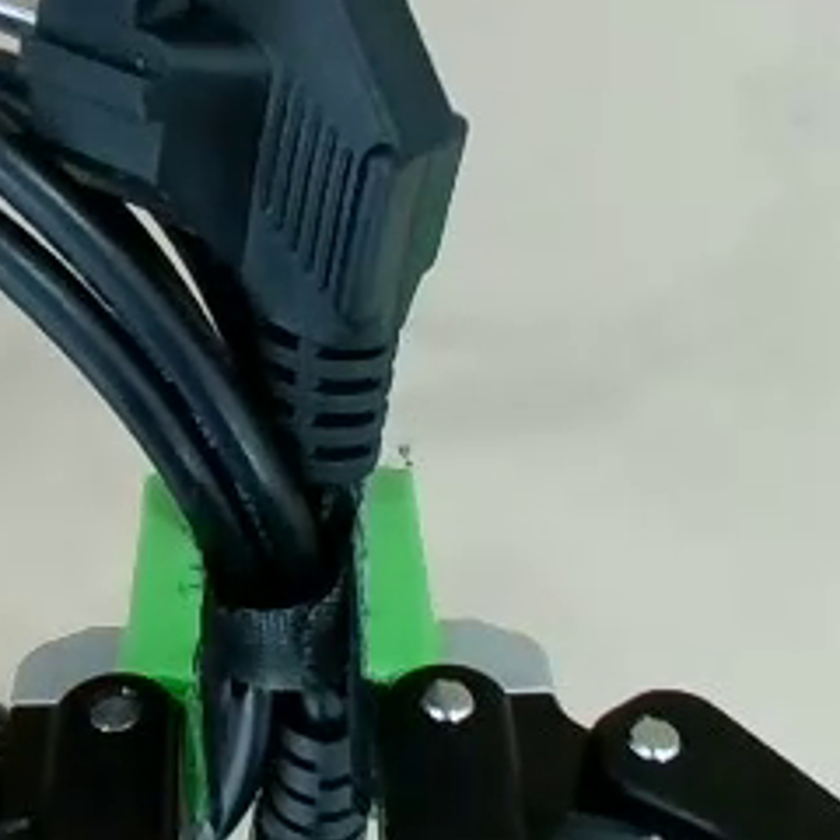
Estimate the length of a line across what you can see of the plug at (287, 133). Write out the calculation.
True span ≈ 3.1 cm
Edge pixels: (165, 227), (418, 34)
Span in the image = √((418 - 165)² + (227 - 34)²) = 318 px
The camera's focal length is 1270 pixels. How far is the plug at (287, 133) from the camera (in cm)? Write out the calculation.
Distance from the camera = focal length × true span / span in the image = 1270 × 3.1 / 318 = 12.4 cm
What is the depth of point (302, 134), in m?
0.12
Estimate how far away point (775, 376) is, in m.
0.31
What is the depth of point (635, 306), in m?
0.30
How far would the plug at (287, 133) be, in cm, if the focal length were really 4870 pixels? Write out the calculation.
Distance from the camera = focal length × true span / span in the image = 4870 × 3.1 / 318 = 47.5 cm
